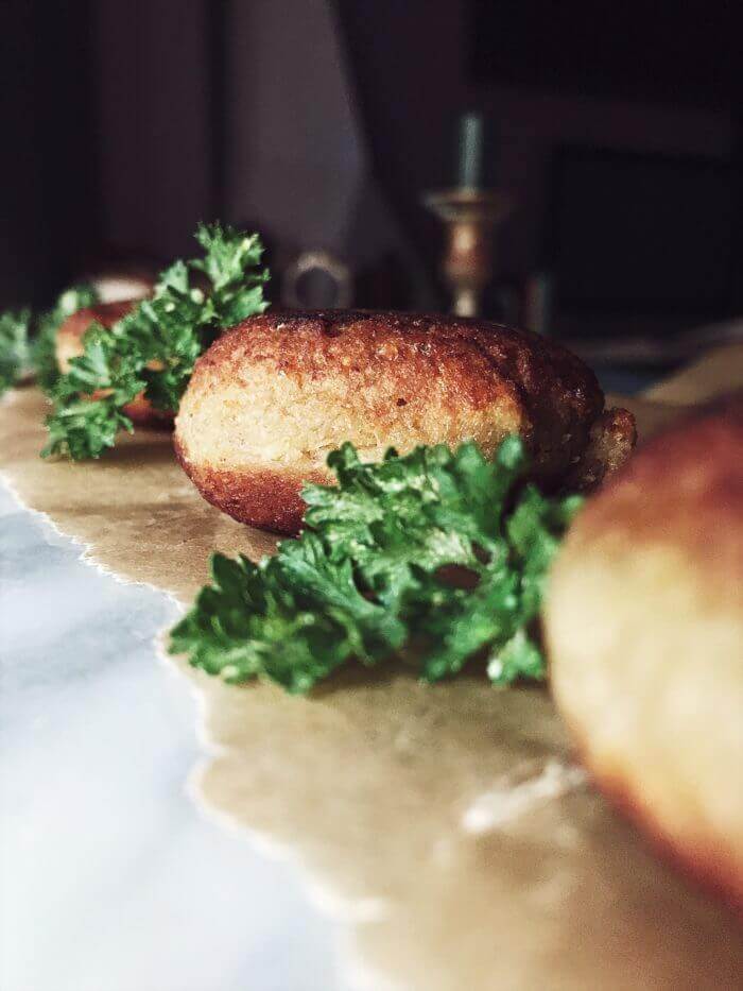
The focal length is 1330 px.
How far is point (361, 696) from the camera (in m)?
0.211
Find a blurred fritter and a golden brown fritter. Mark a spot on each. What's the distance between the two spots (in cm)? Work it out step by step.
Blurred fritter: at (76, 349), depth ≈ 35.0 cm
Golden brown fritter: at (380, 403), depth ≈ 25.6 cm
Gap across the image ≈ 8.2 cm
Depth gap = 35.0 − 25.6 = 9.4 cm
Straight-line distance = √(gap across the image² + depth gap²) = √(8.2² + 9.4²) = 12.5 cm
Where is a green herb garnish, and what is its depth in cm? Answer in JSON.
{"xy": [391, 574], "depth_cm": 22.1}
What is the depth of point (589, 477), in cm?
27.4
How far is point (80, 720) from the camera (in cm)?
21.0
